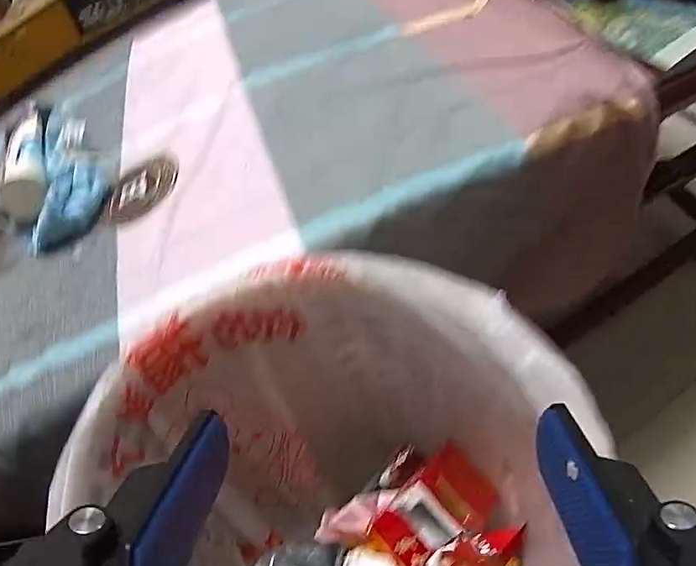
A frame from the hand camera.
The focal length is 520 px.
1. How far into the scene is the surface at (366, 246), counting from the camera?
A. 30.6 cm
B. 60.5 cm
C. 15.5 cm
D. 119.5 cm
A. 30.6 cm
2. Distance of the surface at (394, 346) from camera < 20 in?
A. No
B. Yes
B. Yes
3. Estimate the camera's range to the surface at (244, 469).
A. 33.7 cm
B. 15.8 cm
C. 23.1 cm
A. 33.7 cm
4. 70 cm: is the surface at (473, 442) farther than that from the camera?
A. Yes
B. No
B. No
